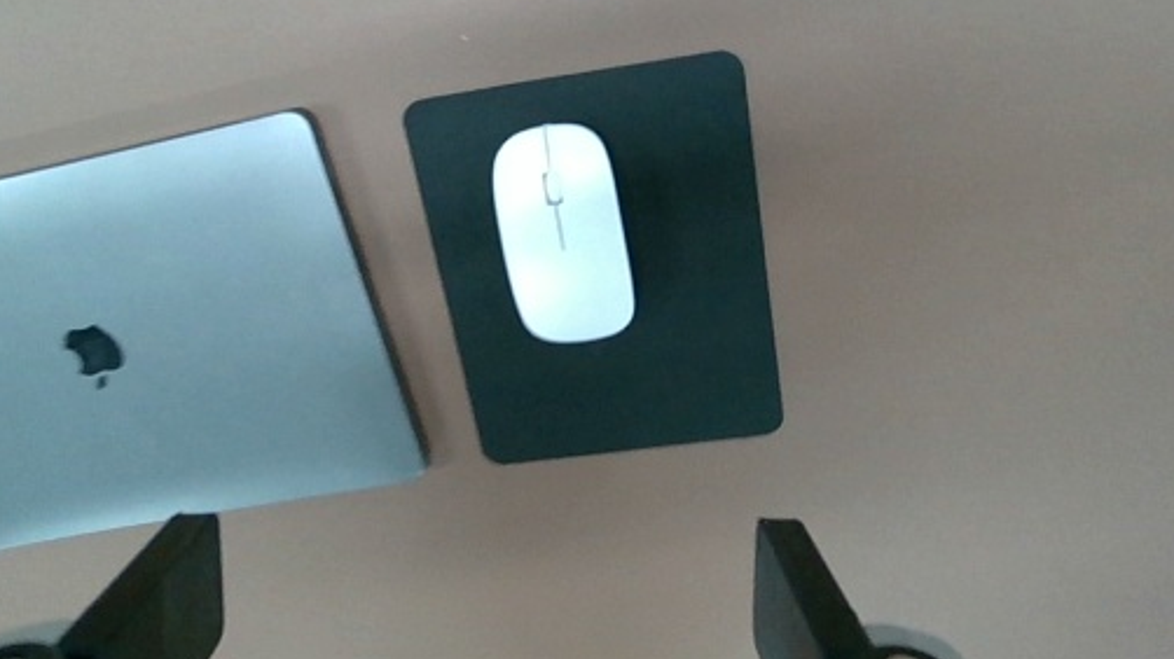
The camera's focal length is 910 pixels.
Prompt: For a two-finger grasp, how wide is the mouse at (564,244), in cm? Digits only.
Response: 5.8

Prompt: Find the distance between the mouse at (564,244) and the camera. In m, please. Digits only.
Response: 0.433

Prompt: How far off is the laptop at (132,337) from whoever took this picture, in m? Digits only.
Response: 0.476

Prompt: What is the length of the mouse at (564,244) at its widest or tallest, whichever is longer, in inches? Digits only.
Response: 4.4

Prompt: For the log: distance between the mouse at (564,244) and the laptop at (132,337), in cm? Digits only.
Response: 23.7

